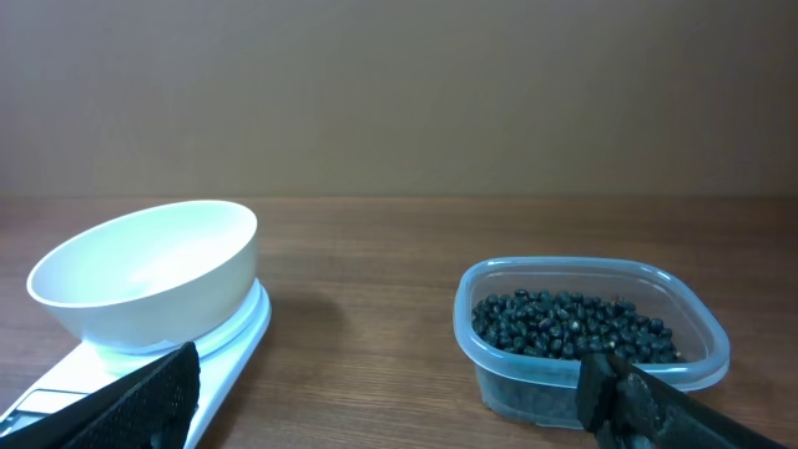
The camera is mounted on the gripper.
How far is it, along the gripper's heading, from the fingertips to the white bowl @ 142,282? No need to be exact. 0.25 m
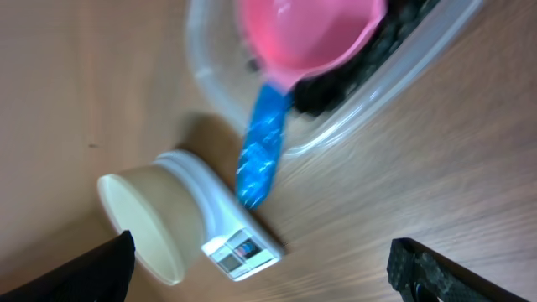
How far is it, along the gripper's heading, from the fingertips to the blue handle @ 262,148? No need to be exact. 0.09 m
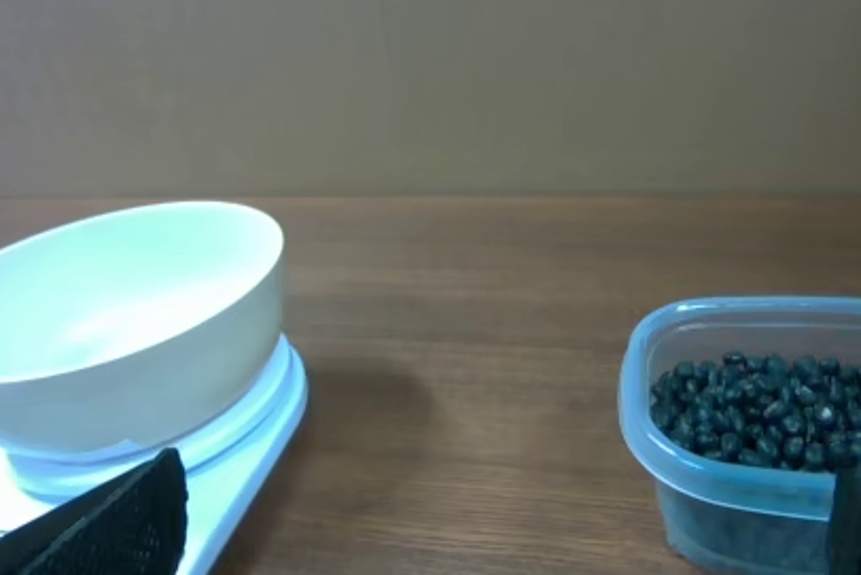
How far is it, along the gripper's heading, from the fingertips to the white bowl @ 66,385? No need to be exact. 0.14 m
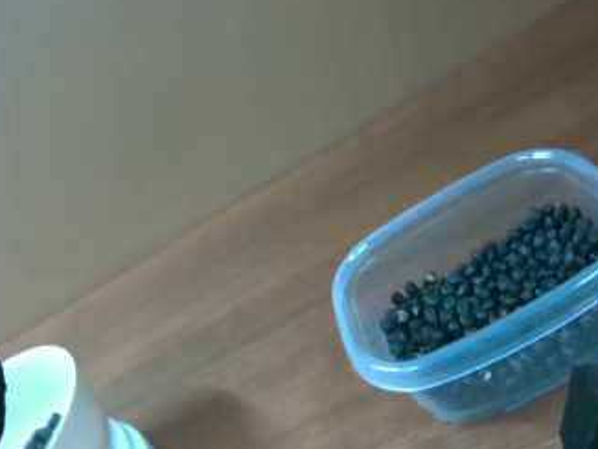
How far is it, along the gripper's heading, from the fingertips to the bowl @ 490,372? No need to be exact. 0.15 m
